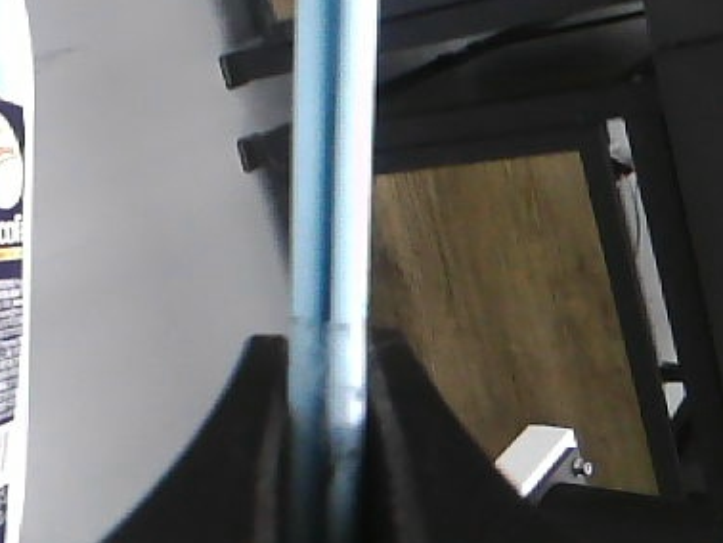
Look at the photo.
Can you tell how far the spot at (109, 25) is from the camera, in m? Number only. 1.222
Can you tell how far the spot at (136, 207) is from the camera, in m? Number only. 1.254
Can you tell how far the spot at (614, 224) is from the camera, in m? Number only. 1.125
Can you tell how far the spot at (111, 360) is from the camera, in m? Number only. 1.218
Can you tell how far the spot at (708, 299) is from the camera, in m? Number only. 1.107
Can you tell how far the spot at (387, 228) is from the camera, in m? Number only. 1.349
